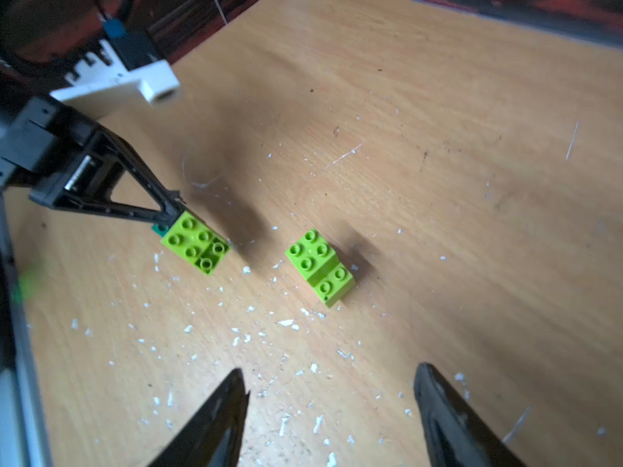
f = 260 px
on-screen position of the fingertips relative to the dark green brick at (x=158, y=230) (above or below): below
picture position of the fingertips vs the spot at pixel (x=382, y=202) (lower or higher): lower
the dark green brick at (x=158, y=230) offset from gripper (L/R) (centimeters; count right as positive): -15
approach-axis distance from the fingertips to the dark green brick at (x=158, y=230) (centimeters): 14
